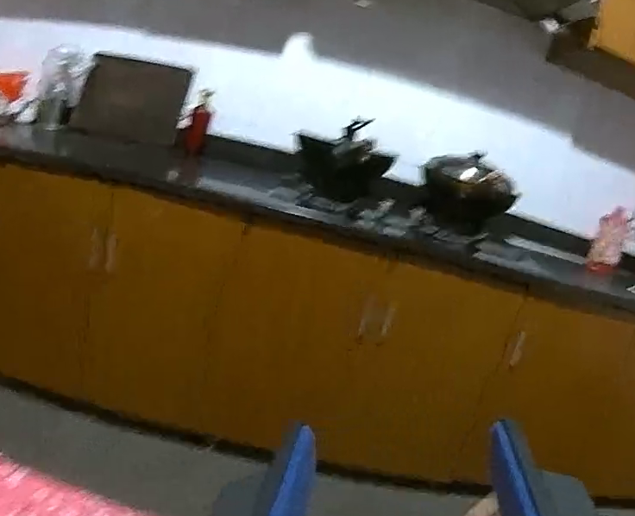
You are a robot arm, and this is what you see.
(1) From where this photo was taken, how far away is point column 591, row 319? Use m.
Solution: 1.370 m
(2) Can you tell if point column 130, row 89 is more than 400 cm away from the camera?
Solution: no
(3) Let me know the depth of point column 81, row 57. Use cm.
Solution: 172.4 cm
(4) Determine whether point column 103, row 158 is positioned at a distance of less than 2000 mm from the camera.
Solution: yes
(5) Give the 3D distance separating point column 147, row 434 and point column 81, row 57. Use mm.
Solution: 1329 mm
